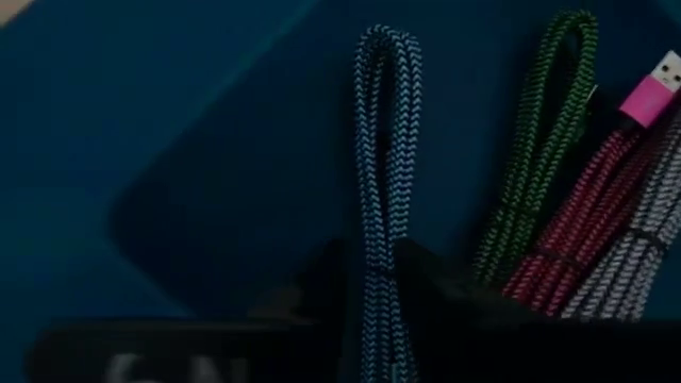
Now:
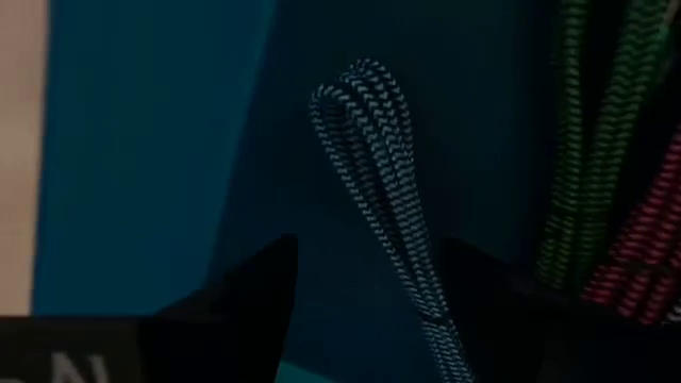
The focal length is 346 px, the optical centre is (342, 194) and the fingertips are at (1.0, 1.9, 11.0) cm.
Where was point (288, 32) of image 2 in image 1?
out of view
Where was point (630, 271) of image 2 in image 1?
[547, 263]
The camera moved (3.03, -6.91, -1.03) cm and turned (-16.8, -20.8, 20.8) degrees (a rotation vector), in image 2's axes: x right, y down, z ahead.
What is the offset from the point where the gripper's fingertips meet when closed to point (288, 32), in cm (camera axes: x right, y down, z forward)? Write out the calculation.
In image 1: out of view, so can't triangulate
Depth ≈ 11.0 cm
Right of the camera = (x − centre x) × depth ÷ focal length = (288 − 342) × 11.0 ÷ 346 = -1.7 cm
Down from the camera = (y − centre y) × depth ÷ focal length = (32 − 194) × 11.0 ÷ 346 = -5.2 cm
From the fingertips = (right, down, depth) − fingertips = (-1.7, -5.2, 11.0) − (1.0, 1.9, 11.0) = (-2.7, -7.1, 0.0) cm
Between the fingers? no
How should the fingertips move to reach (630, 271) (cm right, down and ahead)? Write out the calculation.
In image 1: (547, 263)
Lens distortion: small
Without the rotation = (547, 263) rotated by (16.8, 20.8, -20.8) degrees = (778, 30)
Shift in y = 30 − 271 = -241 px
Pixels from centre = 30 − 194 = -164 px
Depth = (focal length × move down − pixels from centre × move ahead) ÷ shift = (346 × (-6.91) − (-164) × (-1.03)) ÷ (-241) = (-2390.86 − 168.92) ÷ (-241) = -2559.78 ÷ (-241) = 10.6 cm
Right of the camera = (x − centre x) × depth ÷ focal length = (630 − 342) × 10.6 ÷ 346 = 8.8 cm
Down from the camera = (y − centre y) × depth ÷ focal length = (271 − 194) × 10.6 ÷ 346 = 2.4 cm
From the fingertips = (right, down, depth) − fingertips = (8.8, 2.4, 10.6) − (1.0, 1.9, 11.0) = (7.8, 0.5, -0.4) cm
Between the fingers? no
